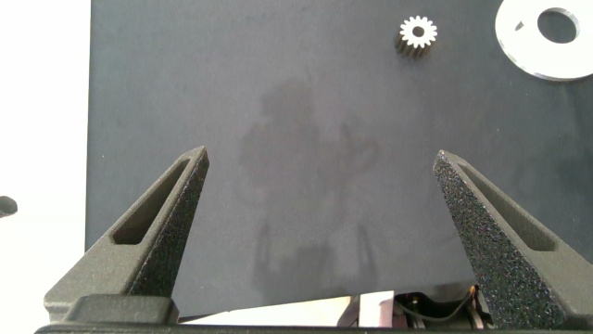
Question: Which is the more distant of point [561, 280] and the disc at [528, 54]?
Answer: the disc at [528, 54]

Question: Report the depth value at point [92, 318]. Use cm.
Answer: approximately 5.8 cm

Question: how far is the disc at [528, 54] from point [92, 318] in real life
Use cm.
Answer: approximately 46.5 cm

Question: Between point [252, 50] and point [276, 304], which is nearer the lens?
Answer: point [276, 304]

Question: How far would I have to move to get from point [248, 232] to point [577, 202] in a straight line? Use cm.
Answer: approximately 36.3 cm

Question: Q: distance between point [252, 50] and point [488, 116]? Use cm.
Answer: approximately 29.7 cm

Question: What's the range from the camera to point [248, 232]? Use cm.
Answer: approximately 33.5 cm

